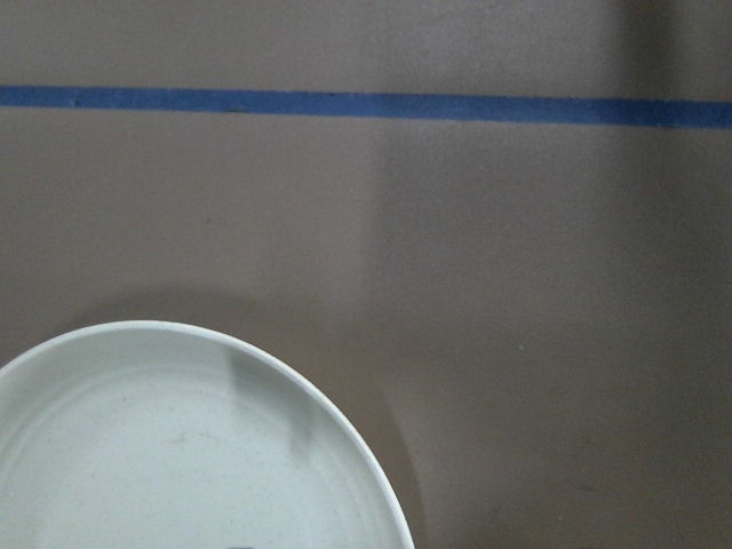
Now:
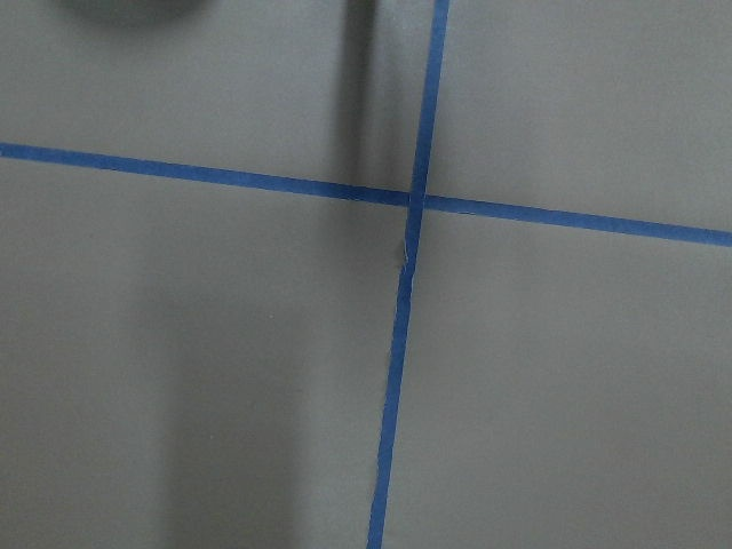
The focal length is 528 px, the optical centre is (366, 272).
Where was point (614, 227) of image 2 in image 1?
out of view
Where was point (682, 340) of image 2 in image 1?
out of view
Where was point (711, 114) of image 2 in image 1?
out of view
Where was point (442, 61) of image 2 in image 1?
out of view
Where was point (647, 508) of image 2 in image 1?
out of view
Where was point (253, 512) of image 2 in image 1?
out of view
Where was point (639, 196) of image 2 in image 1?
out of view
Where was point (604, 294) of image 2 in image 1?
out of view
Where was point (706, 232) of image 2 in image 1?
out of view
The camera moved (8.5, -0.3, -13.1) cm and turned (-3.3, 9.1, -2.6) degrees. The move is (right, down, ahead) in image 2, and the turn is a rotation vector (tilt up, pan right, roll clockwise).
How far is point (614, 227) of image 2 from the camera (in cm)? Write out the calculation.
Same point in image 1: out of view, so can't triangulate
Estimated depth ≈ 35.8 cm
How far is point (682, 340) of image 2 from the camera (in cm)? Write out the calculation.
Same point in image 1: out of view, so can't triangulate
Estimated depth ≈ 35.9 cm
